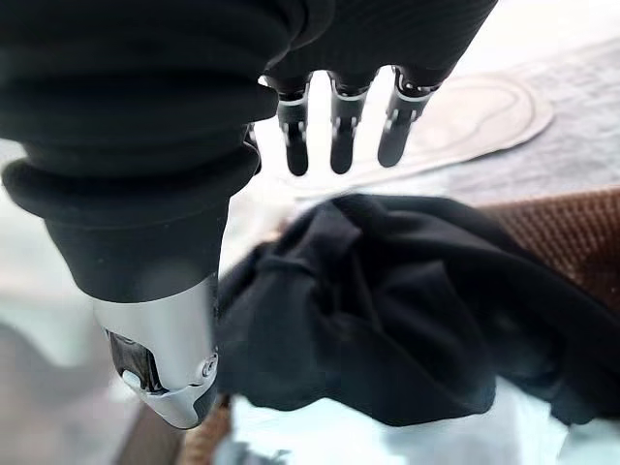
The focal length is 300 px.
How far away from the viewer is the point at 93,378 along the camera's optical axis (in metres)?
0.244

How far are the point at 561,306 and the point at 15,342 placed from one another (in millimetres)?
359

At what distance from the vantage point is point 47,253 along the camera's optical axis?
24.0cm

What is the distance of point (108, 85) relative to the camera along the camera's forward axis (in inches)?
1.75

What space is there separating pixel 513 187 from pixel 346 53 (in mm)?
672

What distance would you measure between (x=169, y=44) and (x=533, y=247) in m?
0.393

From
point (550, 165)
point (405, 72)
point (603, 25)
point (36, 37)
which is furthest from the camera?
point (603, 25)

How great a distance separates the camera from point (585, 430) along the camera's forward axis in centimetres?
20.0

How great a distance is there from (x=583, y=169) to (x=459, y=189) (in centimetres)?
21.6

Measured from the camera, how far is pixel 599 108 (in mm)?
685

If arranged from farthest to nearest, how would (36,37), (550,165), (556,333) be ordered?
(550,165) > (556,333) > (36,37)

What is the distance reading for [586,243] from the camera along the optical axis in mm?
318

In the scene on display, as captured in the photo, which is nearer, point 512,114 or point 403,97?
point 403,97

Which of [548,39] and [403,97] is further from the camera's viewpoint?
[548,39]

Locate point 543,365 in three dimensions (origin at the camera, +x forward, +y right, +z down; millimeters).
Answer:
(194, 154, 75)

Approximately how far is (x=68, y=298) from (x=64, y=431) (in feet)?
0.311

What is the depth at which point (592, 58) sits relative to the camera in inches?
32.33

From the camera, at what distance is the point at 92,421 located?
0.774 ft

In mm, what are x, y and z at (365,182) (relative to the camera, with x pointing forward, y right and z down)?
(763, 169, -158)

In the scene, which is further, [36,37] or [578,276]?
[578,276]

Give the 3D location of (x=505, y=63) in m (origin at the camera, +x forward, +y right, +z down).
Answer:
(0.954, 0.639, -0.564)

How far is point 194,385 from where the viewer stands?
0.099 m

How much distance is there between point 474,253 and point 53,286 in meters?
0.303
